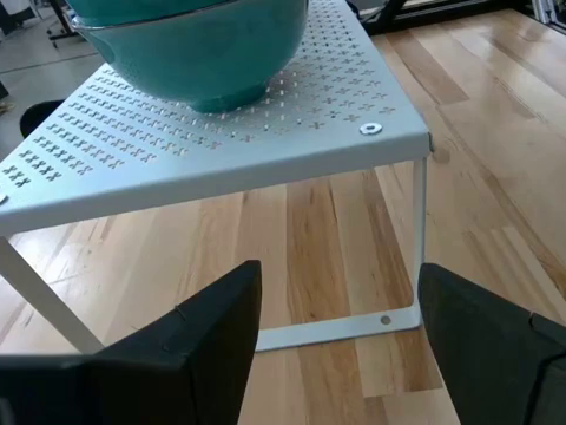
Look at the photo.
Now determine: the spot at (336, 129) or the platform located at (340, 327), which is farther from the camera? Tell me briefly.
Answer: Looks like the platform located at (340, 327).
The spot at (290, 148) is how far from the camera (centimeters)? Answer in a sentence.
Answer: The depth is 16 centimeters.
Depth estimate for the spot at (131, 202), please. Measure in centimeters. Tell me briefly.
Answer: About 17 centimeters.
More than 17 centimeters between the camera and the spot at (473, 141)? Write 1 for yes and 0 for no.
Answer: 1
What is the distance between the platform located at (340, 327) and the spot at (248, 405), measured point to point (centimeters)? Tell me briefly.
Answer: Somewhere around 7 centimeters.
